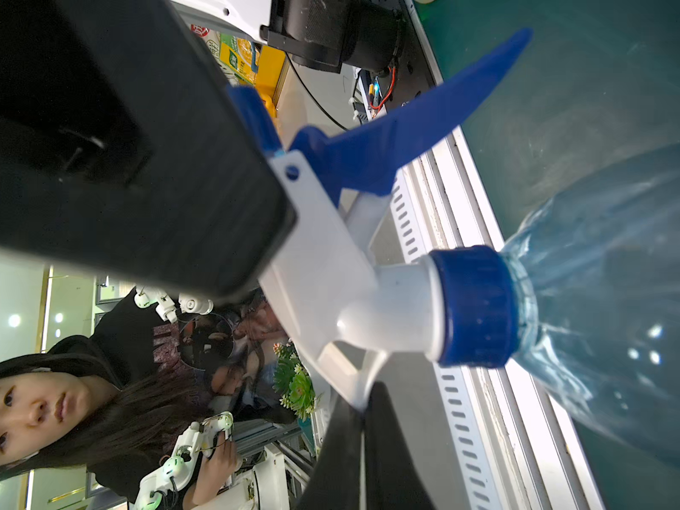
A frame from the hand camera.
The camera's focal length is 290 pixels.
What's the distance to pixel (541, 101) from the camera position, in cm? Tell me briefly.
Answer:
Pixel (541, 101) lies at roughly 19.9 centimetres from the camera.
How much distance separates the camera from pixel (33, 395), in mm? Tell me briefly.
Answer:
Relative to the camera, pixel (33, 395) sits at a depth of 693 millimetres.
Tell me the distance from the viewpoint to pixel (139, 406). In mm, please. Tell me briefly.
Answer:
From the viewpoint of this photo, pixel (139, 406) is 881 millimetres away.
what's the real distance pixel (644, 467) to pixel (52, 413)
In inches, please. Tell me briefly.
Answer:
Going straight from pixel (644, 467) to pixel (52, 413) covers 40.4 inches.
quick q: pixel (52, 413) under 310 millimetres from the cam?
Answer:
no
